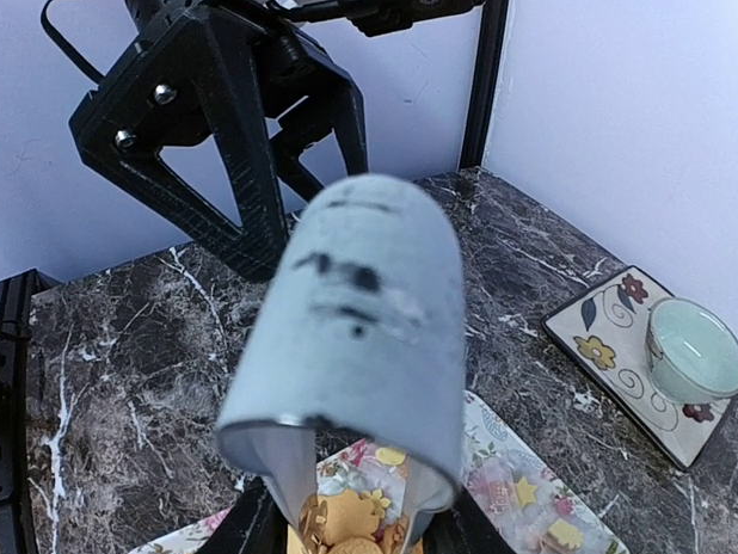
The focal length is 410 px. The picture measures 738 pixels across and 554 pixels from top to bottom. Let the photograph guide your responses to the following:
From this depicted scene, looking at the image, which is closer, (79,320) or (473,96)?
(79,320)

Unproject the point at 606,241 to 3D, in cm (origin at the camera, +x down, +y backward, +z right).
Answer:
(-5.2, -53.9, 35.3)

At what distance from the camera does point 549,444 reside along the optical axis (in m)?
0.29

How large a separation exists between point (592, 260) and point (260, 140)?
1.661 ft

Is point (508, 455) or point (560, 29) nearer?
point (508, 455)

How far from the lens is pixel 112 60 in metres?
0.33

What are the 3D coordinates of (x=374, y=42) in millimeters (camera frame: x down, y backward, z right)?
(-319, -495, 10)

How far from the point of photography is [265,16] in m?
0.14

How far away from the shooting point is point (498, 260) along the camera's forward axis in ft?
1.56

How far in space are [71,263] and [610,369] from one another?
633mm

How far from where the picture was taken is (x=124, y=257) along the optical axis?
471 mm

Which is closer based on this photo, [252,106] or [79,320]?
[252,106]

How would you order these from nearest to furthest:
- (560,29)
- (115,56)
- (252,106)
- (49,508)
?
(252,106), (49,508), (115,56), (560,29)

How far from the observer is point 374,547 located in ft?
0.70

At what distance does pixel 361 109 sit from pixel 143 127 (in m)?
0.12

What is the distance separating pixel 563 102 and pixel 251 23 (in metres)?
0.54

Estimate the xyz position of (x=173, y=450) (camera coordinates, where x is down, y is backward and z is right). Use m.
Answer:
(0.133, -0.268, -0.148)

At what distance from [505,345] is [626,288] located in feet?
0.64

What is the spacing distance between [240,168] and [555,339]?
0.35 metres

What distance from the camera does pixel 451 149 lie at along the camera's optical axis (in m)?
0.69

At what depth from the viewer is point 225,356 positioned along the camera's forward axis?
0.34m

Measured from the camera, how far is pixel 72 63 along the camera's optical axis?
31.0cm

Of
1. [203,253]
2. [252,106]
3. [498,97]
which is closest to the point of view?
[252,106]
